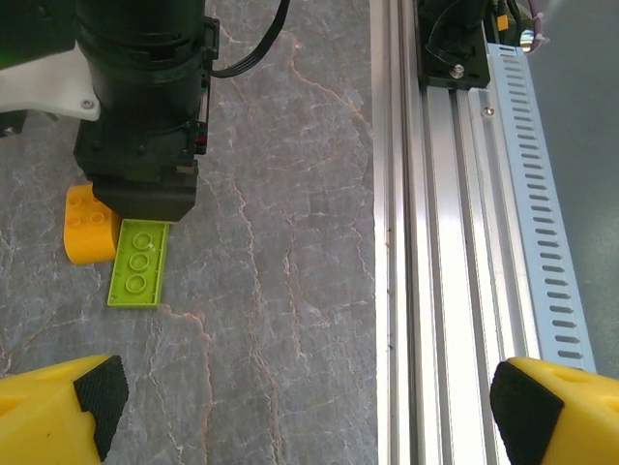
For the orange brick at pixel [88, 226] to stay on its side of the gripper but get farther away, must it move right or left in the camera's view?
left
If you counted objects on each side of the photo's vertical midline, which side's count, left or right, would leave out the flat green plate at pixel [138, 264]?
right
